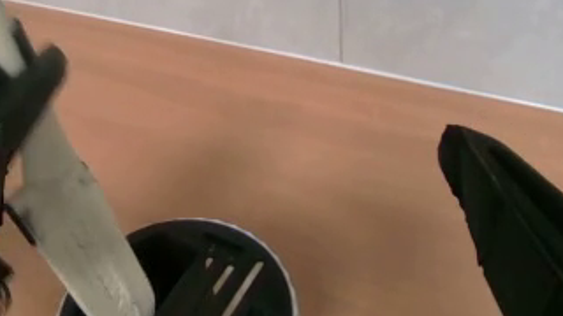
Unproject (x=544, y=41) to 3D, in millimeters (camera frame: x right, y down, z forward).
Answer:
(281, -128, 681)

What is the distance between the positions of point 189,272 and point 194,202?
12.96 inches

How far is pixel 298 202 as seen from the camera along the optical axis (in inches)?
26.09

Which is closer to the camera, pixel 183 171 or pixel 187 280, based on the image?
pixel 187 280

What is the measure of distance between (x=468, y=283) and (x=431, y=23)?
12.54 inches

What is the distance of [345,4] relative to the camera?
0.76 meters

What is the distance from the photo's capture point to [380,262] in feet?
1.95

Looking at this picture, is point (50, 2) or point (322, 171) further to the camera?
point (50, 2)

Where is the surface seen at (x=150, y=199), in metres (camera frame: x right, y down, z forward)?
(-0.161, 0.050, 0.686)

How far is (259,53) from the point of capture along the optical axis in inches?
33.95

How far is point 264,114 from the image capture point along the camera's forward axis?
77.4cm

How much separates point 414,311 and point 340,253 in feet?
0.30

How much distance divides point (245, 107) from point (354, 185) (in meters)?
0.20

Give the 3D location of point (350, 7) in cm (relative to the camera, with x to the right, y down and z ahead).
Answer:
(8.4, -19.3, 75.8)

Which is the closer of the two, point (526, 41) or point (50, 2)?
point (526, 41)

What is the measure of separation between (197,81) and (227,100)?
0.07m

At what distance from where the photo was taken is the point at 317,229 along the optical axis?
632 millimetres

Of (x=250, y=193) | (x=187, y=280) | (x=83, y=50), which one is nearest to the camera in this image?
(x=187, y=280)

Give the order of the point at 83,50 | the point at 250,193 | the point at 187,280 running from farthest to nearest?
the point at 83,50 > the point at 250,193 > the point at 187,280

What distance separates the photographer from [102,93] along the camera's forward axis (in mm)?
849

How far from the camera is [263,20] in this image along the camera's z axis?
32.96 inches

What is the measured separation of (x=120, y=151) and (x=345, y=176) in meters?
0.30

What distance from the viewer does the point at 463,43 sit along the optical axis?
0.73m
